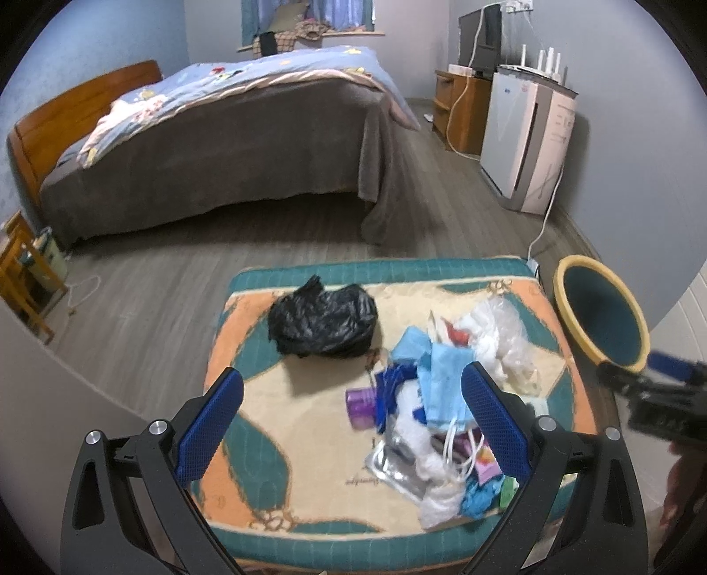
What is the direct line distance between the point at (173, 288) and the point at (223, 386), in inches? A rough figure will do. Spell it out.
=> Thirty-three inches.
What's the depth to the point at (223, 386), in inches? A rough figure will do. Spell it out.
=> Four inches.
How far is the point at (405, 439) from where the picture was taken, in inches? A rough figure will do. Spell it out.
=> Eight inches.
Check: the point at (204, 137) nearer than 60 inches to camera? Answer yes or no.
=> Yes.
